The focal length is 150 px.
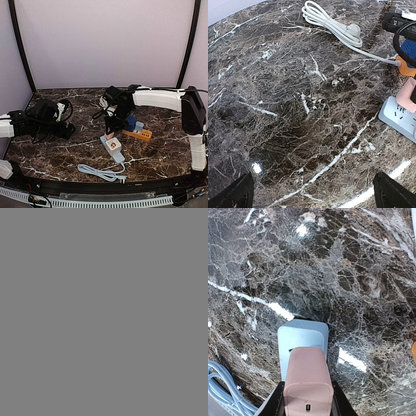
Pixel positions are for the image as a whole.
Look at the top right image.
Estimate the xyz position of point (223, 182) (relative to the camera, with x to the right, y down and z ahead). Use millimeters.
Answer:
(-158, 141, 208)

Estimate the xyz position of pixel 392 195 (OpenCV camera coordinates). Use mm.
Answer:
(46, 52, 65)

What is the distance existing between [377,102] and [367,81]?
0.05m

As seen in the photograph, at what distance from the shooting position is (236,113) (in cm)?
25.5

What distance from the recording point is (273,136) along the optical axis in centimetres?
24.2

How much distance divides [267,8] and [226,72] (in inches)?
9.33

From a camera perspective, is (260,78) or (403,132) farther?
(260,78)

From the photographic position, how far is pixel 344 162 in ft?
0.75

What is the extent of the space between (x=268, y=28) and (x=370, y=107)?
0.991ft

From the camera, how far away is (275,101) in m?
0.26

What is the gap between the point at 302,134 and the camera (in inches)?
9.60

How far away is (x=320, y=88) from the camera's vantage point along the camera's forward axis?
0.901 feet

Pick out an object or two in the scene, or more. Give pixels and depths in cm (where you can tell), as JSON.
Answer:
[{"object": "strip", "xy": [402, 119], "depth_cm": 22.5}, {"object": "coiled white cable", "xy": [328, 19]}, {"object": "pink plug", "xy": [405, 94], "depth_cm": 20.0}]

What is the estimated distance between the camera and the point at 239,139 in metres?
0.24

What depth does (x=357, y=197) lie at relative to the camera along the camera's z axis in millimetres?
205

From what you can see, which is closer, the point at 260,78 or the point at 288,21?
the point at 260,78

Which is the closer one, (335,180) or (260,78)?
(335,180)

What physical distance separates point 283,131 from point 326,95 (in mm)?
99
